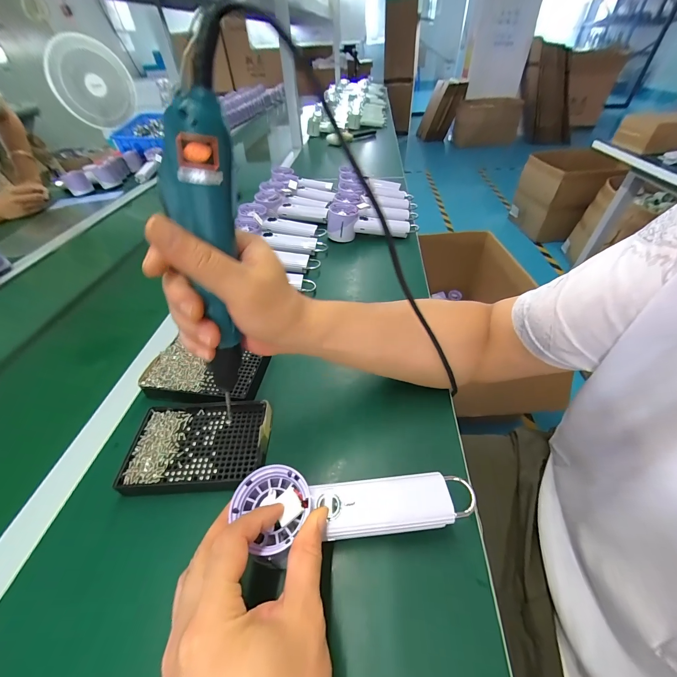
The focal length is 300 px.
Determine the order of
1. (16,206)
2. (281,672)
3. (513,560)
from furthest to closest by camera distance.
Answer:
(16,206) > (513,560) > (281,672)

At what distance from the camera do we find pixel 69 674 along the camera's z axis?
0.223 m

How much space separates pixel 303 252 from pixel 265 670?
57.0 cm

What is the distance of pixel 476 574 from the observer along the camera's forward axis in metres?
0.241

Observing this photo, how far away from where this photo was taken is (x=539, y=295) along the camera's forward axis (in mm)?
287

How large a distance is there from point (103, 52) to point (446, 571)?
2.167 m

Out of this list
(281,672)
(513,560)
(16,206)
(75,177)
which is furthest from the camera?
(75,177)

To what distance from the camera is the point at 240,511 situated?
232 millimetres

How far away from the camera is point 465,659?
0.679 ft

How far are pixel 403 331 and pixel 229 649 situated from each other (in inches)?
9.80

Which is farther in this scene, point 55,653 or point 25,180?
point 25,180

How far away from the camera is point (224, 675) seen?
0.445ft

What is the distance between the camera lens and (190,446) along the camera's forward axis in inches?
12.34

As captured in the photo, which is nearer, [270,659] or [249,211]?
[270,659]

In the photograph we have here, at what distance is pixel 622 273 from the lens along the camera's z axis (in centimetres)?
22.7

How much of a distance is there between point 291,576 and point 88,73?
7.091 feet

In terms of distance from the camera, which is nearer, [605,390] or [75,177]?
[605,390]

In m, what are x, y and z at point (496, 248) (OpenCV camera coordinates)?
(0.731, -0.414, 1.366)

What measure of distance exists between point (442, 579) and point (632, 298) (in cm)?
26.2

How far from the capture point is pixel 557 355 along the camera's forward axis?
27.3cm

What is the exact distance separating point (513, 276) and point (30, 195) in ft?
6.164

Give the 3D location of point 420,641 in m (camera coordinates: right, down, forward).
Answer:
(0.059, 0.221, 0.216)

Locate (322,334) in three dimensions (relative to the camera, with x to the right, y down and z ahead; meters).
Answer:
(-0.014, -0.003, 0.257)
